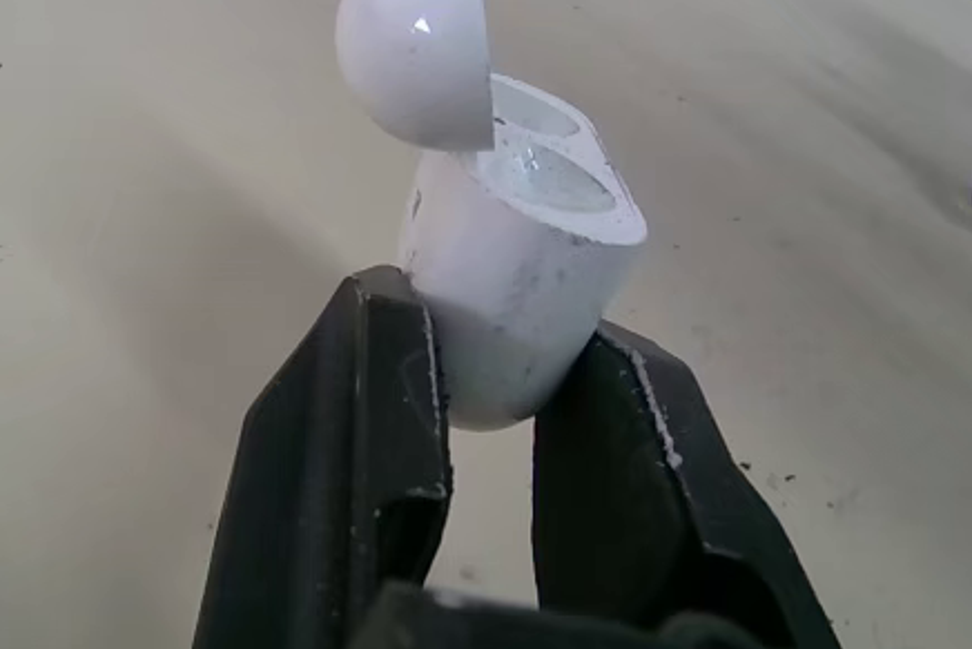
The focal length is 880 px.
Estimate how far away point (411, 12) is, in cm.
6.9
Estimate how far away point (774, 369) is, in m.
0.187
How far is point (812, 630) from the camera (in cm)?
6.1
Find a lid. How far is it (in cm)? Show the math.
Position in the image: (413, 47)
Endpoints: (338, 39), (484, 23)
Apparent span = sqrt((484 - 338)^2 + (39 - 23)^2) = 147 px
Real span ≈ 1.2 cm
Depth = focal length * real span / apparent span = 880 * 1.2 / 147 = 7.2 cm
